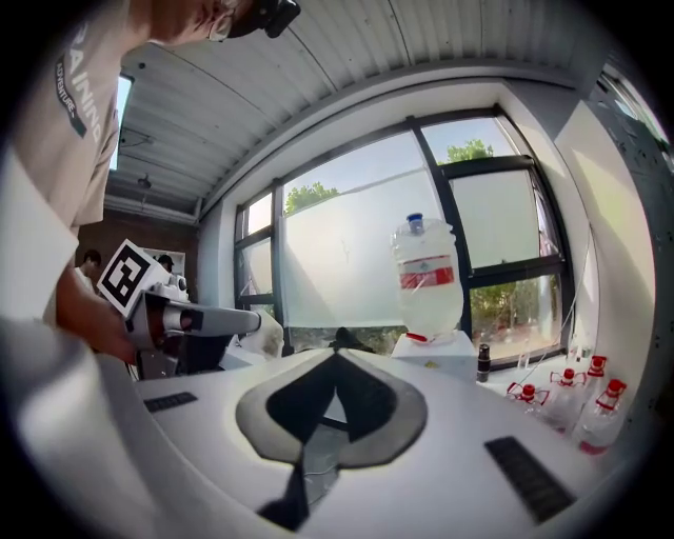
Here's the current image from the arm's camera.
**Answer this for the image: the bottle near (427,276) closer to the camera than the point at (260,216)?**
yes

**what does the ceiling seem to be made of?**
corrugated metal panels

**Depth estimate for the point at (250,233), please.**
about 2.10 m

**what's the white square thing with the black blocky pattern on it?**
it's a printed fiducial marker, the kind used for tracking.

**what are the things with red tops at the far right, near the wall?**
they're clear plastic bottles or jugs with red caps.

